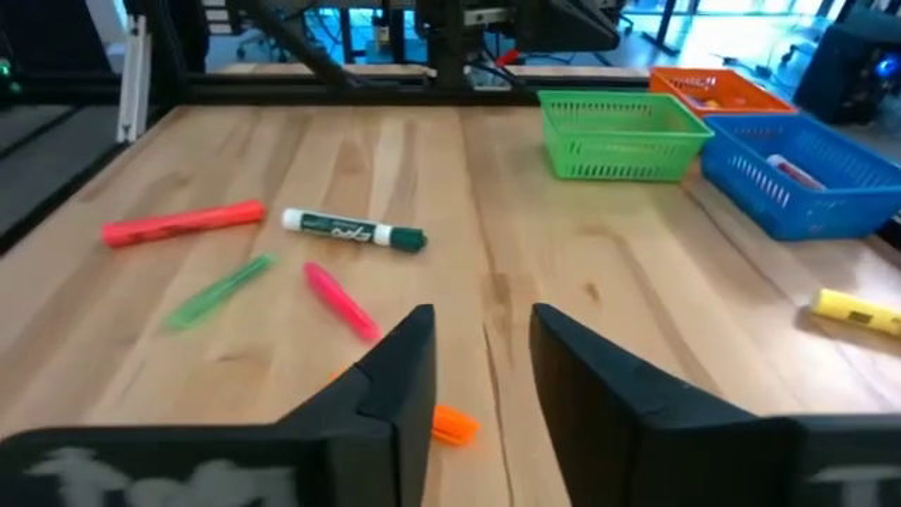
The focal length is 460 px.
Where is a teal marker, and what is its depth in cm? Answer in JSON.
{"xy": [363, 231], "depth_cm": 36.2}
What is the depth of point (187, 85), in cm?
58.7
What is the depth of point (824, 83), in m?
2.741
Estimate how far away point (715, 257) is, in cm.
37.1
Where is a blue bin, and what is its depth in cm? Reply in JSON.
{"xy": [798, 211], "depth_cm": 36.3}
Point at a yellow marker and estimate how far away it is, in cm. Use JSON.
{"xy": [834, 304], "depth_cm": 30.8}
